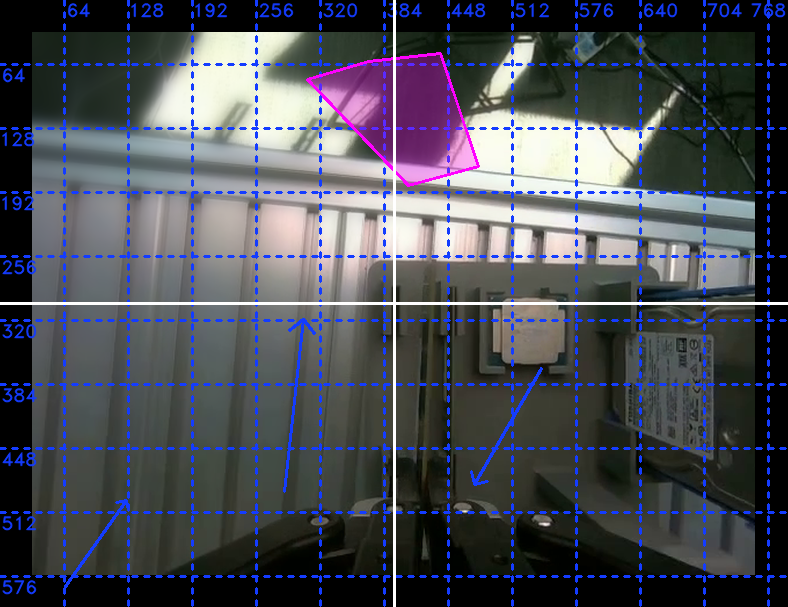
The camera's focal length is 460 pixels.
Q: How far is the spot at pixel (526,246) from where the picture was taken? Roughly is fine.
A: 325 millimetres
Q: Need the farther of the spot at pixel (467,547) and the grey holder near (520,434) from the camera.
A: The grey holder near (520,434)
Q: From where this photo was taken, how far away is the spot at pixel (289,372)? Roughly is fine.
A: 308 millimetres
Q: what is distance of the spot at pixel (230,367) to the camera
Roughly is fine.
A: 305 millimetres
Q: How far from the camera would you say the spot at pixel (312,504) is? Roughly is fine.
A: 305 millimetres
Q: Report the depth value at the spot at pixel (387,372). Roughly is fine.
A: 307 millimetres
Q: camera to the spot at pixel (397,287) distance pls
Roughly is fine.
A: 298 millimetres
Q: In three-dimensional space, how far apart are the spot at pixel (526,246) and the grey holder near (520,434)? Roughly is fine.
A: 131 millimetres
